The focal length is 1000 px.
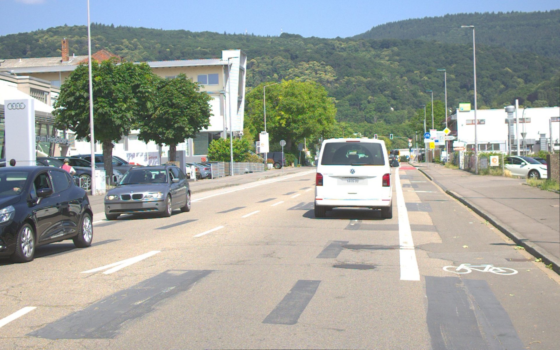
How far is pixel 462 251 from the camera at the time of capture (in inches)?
658

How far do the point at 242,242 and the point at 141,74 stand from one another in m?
31.3

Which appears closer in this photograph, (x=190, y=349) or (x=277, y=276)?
(x=190, y=349)

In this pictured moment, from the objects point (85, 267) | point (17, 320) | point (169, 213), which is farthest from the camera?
point (169, 213)

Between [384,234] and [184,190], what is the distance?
9077mm

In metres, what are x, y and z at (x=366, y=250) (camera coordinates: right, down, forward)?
(1.49, 1.32, 16.82)

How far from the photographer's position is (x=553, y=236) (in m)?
17.8

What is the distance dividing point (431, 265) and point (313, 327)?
5617mm

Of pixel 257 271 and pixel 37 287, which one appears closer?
pixel 37 287

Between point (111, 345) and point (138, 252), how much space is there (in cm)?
786

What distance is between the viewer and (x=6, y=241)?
14138mm

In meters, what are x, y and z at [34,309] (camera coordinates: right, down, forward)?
(-2.47, 1.39, 10.14)

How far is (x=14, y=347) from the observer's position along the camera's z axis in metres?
8.13

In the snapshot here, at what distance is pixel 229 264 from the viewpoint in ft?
47.0

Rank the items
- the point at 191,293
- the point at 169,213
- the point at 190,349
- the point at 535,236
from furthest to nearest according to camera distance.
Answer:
the point at 169,213 > the point at 535,236 > the point at 191,293 > the point at 190,349

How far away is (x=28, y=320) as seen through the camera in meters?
9.39

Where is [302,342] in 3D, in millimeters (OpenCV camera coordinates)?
(206, 1439, 8442)

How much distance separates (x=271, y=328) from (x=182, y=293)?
7.53 ft

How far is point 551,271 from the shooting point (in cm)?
1385

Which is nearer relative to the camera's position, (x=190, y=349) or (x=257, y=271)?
(x=190, y=349)

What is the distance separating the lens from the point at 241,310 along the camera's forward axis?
1018cm

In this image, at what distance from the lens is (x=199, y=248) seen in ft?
54.9

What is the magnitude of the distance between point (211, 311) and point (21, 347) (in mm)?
2395
